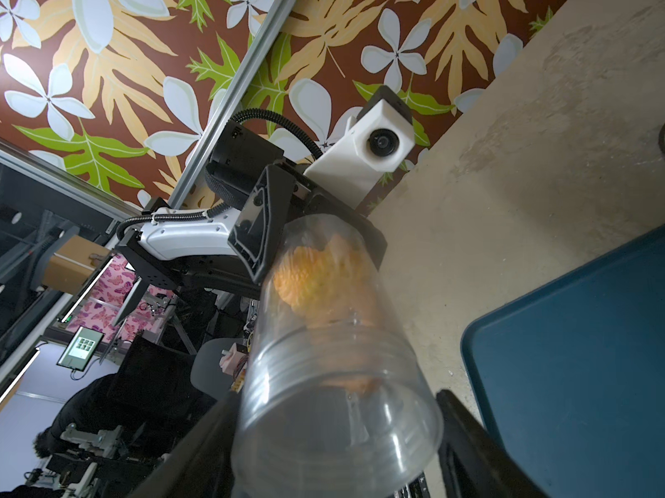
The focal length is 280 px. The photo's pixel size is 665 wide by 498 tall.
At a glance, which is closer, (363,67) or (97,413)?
(363,67)

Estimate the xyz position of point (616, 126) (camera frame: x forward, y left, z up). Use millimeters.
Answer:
(349, -359, 144)

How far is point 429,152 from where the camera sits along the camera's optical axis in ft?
2.134

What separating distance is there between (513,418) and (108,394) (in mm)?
2717

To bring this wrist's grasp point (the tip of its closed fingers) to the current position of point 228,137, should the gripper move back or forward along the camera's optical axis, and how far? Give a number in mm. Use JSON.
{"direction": "forward", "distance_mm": 166}

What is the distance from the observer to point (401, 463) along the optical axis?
0.283 ft

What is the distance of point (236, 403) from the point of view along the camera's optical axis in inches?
3.52

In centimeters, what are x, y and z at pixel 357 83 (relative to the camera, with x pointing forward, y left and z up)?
(61.0, -5.4, 33.7)

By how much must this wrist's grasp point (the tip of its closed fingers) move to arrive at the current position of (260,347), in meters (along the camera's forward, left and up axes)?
(0.001, 0.026, 0.019)

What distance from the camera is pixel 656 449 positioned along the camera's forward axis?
217mm

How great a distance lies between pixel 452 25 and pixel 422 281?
1.626ft

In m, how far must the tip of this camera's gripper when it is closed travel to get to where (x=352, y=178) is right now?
0.160

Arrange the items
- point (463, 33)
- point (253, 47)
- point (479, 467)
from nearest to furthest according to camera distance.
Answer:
point (479, 467) → point (253, 47) → point (463, 33)

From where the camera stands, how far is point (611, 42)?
406mm

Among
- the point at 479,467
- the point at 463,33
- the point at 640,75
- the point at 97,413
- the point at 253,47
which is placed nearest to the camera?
the point at 479,467

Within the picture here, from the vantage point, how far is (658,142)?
0.966 ft

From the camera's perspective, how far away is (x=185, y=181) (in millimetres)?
660

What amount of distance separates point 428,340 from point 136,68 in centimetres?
71.3

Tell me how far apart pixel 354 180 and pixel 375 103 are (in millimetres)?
54

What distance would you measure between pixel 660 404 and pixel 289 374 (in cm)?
32.5

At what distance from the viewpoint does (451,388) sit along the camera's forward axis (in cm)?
37.0

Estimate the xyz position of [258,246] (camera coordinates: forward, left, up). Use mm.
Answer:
(189, 50, 2)

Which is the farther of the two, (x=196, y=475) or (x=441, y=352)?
(x=441, y=352)

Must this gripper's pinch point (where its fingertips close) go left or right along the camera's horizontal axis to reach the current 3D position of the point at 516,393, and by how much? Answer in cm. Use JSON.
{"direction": "right", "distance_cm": 20.1}

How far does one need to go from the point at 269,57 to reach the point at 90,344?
3582 millimetres

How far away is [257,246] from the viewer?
18.9cm

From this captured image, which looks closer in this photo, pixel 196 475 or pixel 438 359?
pixel 196 475
